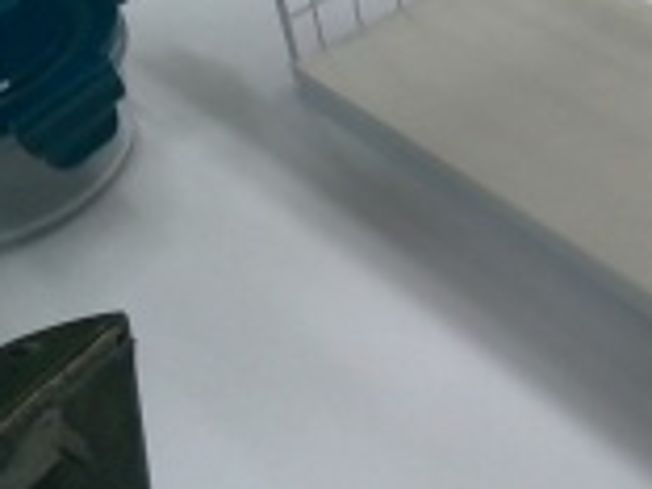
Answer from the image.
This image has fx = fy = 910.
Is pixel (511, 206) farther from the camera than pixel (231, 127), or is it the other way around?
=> pixel (231, 127)
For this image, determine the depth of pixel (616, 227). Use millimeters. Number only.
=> 334
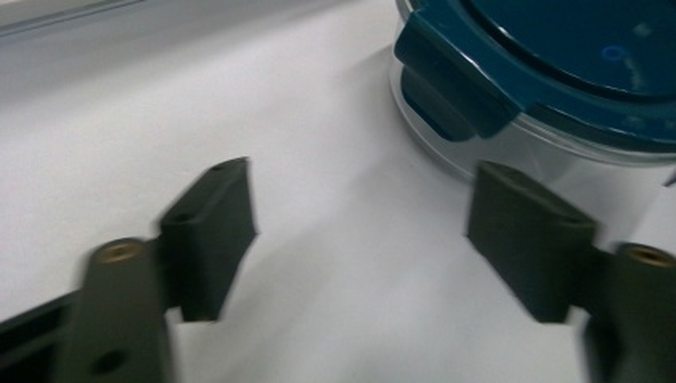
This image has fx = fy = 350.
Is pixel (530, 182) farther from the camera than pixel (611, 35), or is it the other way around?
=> pixel (611, 35)
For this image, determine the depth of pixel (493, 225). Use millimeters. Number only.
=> 93
